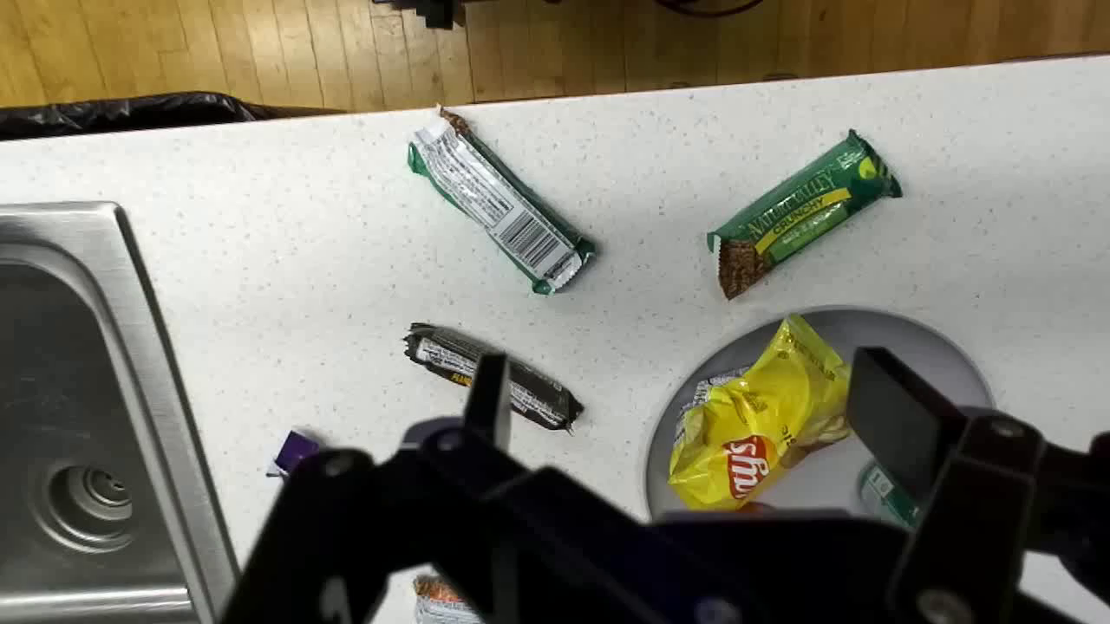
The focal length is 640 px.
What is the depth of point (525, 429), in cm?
47.5
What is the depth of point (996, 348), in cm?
45.6
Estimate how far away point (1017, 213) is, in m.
0.425
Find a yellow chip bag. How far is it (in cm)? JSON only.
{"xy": [768, 417], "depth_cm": 42.9}
